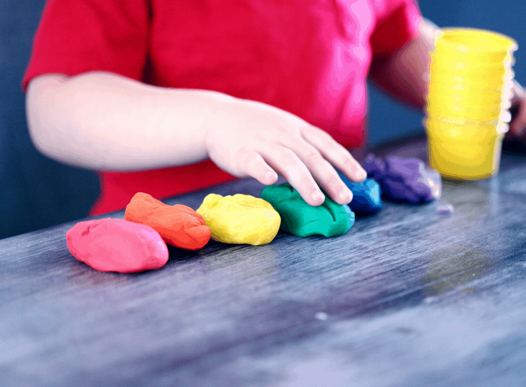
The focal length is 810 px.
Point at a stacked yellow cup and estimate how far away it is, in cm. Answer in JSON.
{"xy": [469, 101], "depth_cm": 67.4}
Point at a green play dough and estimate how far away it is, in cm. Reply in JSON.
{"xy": [307, 213], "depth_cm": 56.1}
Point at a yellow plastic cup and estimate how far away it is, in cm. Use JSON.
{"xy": [474, 44], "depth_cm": 70.4}
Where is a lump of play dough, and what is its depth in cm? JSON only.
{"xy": [117, 245], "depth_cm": 51.1}
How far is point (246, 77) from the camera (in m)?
0.749
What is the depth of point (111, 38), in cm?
69.9
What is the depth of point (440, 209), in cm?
61.4
